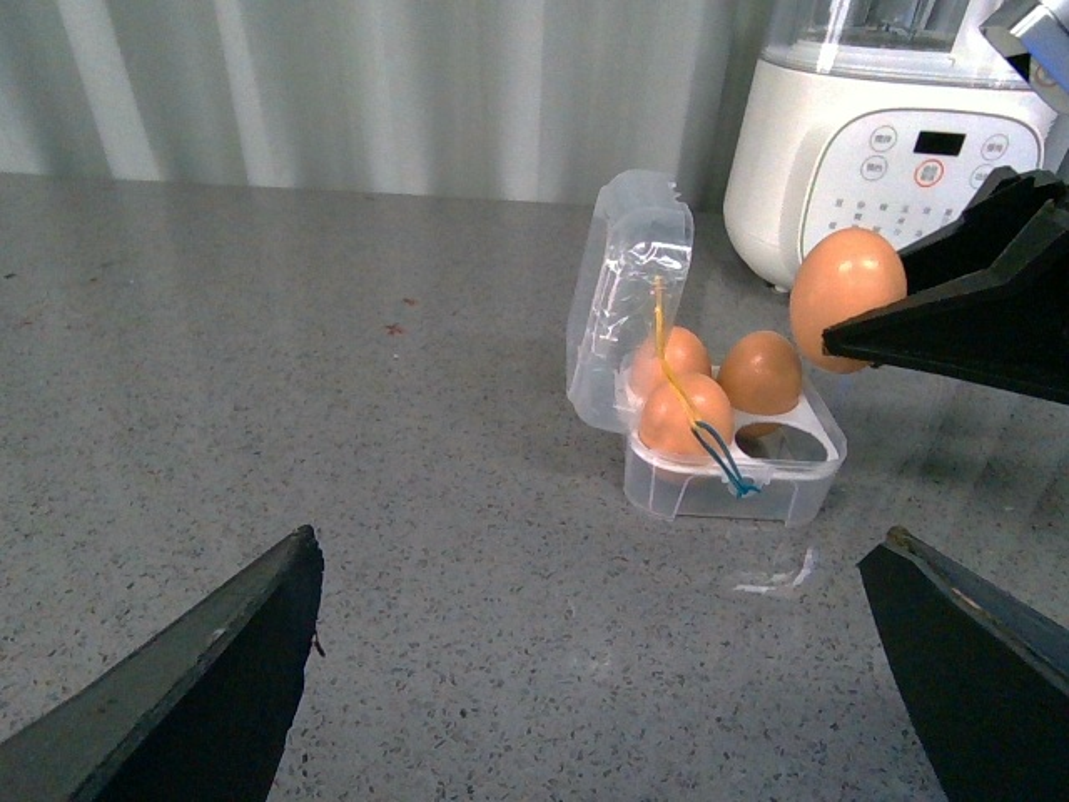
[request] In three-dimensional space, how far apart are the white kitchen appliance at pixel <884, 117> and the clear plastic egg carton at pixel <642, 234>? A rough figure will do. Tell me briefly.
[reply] My estimate is 30 cm.
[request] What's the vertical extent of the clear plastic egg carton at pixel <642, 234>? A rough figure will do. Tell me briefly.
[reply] It stands 14 cm high.
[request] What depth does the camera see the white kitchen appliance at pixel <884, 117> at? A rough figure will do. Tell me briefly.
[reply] It's about 44 cm away.
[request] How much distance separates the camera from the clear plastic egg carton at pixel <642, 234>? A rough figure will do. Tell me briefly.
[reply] Maybe 25 cm.
